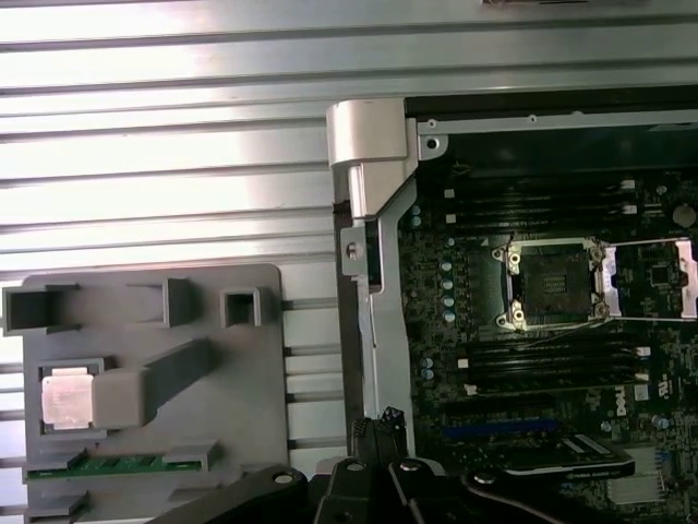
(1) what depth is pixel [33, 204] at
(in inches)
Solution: 14.7 inches
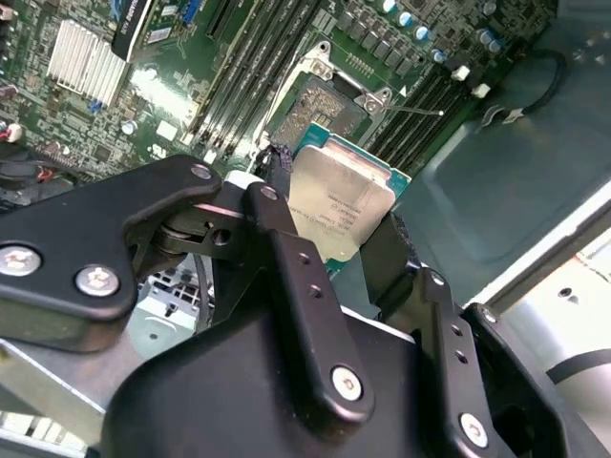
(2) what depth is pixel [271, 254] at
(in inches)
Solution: 3.4 inches
